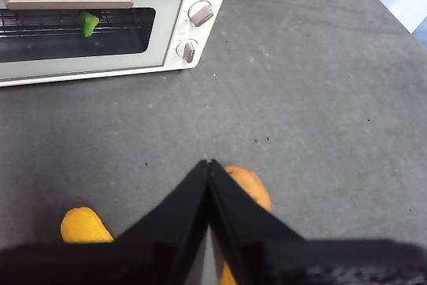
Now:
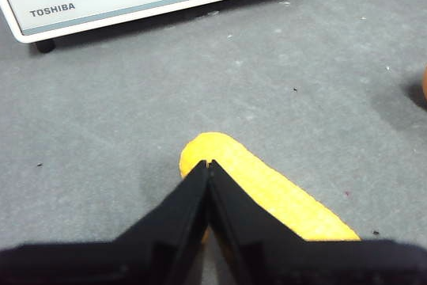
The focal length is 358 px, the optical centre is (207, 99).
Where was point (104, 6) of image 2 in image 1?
[22, 73]
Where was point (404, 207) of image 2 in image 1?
hidden
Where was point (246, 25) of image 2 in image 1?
[129, 95]
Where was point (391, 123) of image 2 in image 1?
hidden
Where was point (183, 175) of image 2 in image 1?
[62, 234]
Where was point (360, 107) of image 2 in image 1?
hidden
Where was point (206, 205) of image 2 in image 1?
on the gripper
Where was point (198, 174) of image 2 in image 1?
on the gripper
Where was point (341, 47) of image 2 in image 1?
[185, 132]
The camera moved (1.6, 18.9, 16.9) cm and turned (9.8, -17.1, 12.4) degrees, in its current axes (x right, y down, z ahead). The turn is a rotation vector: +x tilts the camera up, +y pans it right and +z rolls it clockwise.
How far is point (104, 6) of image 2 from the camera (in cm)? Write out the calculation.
In image 1: (22, 73)
Lens distortion: small
With the camera's turn undone = (22, 73) rotated by (-9.8, 17.1, -12.4) degrees = (146, 160)
Disparity in y = 160 − 6 = 154 px
Pixels from centre = 160 − 99 = 61 px
Depth = (focal length × move down − pixels from centre × move ahead) / disparity = (358 × 18.9 − 61 × 16.9) / 154 = (6766.2 − 1030.9) / 154 = 5735.3 / 154 = 37.2 cm
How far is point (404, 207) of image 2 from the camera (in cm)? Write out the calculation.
In image 1: hidden, so can't triangulate
Depth by eye ≈ 22.7 cm
